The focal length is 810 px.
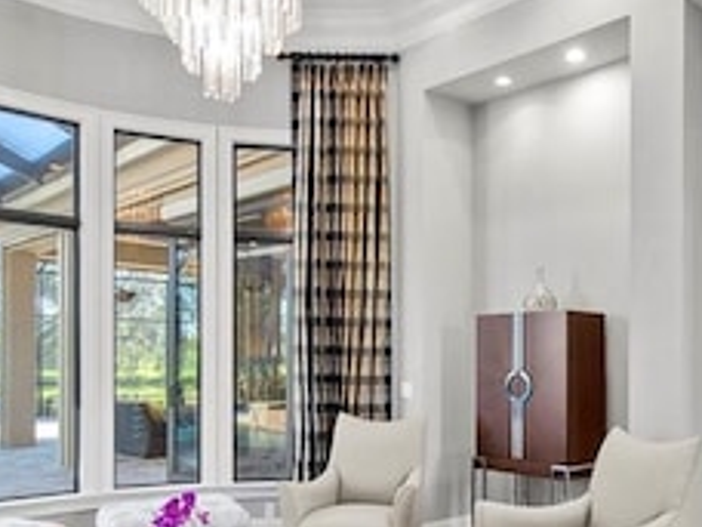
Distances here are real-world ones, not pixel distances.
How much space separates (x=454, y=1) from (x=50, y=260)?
3.08m

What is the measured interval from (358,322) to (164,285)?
4.52 ft

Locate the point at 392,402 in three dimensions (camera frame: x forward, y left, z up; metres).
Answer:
(5.62, -0.32, -0.99)

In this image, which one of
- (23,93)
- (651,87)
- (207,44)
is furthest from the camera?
(23,93)

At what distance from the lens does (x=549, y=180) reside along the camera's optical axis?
5.39 meters

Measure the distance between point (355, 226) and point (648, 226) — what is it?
7.33 ft

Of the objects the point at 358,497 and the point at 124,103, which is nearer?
the point at 358,497

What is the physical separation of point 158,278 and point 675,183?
3.54 meters

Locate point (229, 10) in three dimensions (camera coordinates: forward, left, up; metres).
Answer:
(3.40, 0.44, 0.96)

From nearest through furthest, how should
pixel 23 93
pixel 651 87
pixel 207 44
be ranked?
pixel 207 44
pixel 651 87
pixel 23 93

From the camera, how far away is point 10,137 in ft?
18.2

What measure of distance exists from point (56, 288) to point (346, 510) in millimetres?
2449

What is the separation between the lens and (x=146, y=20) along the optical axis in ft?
18.9

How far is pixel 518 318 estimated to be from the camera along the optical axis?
4.86 metres

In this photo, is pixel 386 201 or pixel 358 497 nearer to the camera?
pixel 358 497

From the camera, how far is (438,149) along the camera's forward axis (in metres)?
5.72

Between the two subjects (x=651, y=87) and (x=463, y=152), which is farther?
(x=463, y=152)

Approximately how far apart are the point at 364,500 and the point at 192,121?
2888mm

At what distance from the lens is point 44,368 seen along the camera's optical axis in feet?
18.1

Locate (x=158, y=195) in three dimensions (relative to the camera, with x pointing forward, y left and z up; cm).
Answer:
(596, 128, 43)

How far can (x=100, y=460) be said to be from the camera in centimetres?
546

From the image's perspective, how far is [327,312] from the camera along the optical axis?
569 centimetres

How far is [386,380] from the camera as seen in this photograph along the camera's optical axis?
18.4 ft
